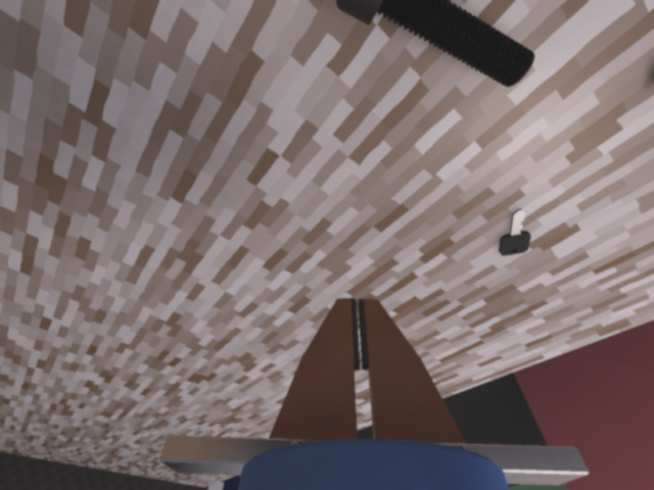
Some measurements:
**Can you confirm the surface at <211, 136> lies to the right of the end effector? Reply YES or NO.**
NO.

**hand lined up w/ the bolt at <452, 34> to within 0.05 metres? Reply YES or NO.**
NO.

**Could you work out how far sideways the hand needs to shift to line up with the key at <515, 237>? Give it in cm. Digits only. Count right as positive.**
12.0

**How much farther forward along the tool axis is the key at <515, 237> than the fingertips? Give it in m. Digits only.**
0.086

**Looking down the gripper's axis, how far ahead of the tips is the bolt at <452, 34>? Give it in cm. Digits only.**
7.2

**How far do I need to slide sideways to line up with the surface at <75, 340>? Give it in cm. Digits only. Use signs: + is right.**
-28.8

